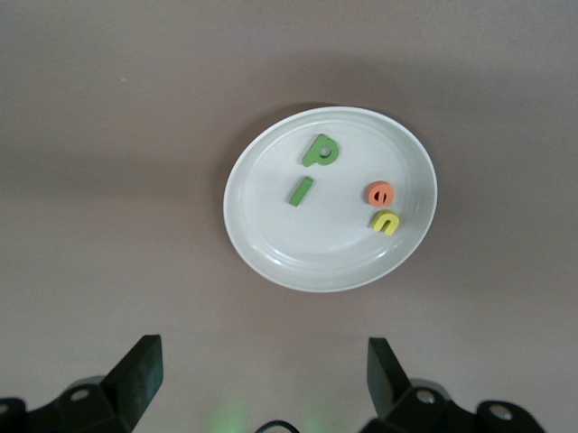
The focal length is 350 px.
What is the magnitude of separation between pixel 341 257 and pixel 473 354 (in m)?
0.270

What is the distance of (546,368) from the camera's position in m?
0.511

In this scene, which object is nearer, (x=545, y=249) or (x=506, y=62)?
(x=506, y=62)

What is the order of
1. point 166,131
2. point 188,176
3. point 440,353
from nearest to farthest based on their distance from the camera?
point 166,131 < point 188,176 < point 440,353

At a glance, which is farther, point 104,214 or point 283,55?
point 104,214

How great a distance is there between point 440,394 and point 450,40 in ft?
0.899

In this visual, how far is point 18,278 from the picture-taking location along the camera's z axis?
38.2 centimetres

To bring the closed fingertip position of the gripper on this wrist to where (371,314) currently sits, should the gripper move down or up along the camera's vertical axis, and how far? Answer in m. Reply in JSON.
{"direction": "down", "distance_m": 0.061}

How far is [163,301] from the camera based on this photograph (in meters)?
0.409

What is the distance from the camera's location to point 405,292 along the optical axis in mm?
418

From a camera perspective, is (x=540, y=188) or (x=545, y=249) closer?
(x=540, y=188)

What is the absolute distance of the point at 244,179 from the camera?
31.7 cm

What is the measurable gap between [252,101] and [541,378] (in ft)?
1.901

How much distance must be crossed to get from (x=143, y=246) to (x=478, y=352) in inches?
18.12

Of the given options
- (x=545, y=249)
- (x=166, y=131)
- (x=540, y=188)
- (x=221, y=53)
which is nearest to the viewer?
(x=221, y=53)

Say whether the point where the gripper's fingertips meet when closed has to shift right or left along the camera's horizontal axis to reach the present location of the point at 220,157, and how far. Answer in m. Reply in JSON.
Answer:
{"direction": "left", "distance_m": 0.054}

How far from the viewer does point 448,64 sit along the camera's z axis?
28.7 cm

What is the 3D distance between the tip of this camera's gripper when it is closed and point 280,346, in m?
0.315

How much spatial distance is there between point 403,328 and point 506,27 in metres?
0.345

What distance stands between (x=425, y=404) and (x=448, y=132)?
0.275 metres

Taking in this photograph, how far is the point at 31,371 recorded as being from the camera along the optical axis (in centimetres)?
46.3

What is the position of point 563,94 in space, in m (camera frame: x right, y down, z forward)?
(0.239, -0.109, 0.304)

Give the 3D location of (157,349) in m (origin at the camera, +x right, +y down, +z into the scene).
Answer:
(-0.056, 0.056, 0.146)

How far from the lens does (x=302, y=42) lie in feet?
0.898

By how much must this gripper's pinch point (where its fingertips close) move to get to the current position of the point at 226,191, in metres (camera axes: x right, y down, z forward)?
(-0.047, -0.083, 0.147)

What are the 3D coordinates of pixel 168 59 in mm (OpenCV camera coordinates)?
(-98, -126, 276)

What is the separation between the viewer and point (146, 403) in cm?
13.1
